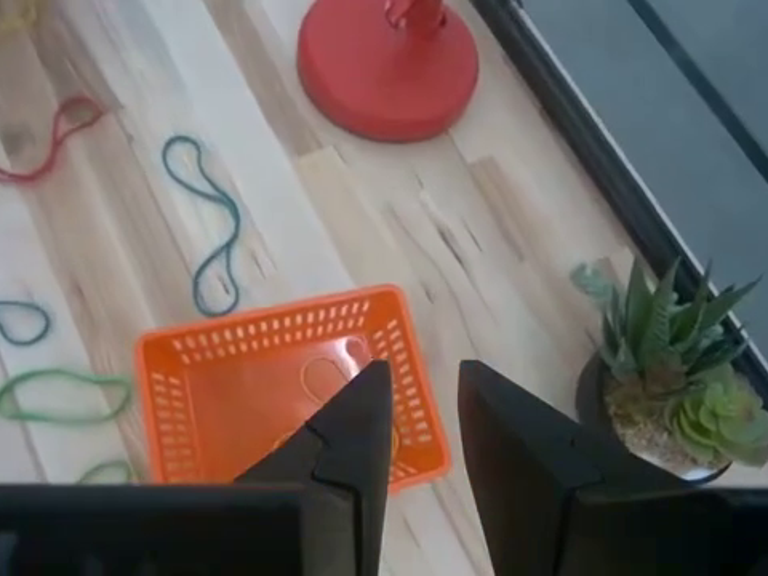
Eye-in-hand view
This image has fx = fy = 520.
How far should I advance the hand so its fingertips are level with the slotted bright orange plastic bin at pixel column 240, row 373?
Options: 0.349 m | 0.199 m
0.199 m

What left/right and up/down correction puts the small potted plant at pixel column 668, row 399 dead ahead of the jaws?
Options: right by 0.153 m, then up by 0.103 m | right by 0.153 m, then down by 0.103 m | left by 0.153 m, then up by 0.103 m | left by 0.153 m, then down by 0.103 m
right by 0.153 m, then down by 0.103 m

Would lining up on the slotted bright orange plastic bin at pixel column 240, row 373 mean heading right?
Options: No | Yes
No

Looking down the gripper's axis, how far ahead of the tips is the small potted plant at pixel column 668, row 399?
Options: 0.157 m | 0.085 m
0.157 m

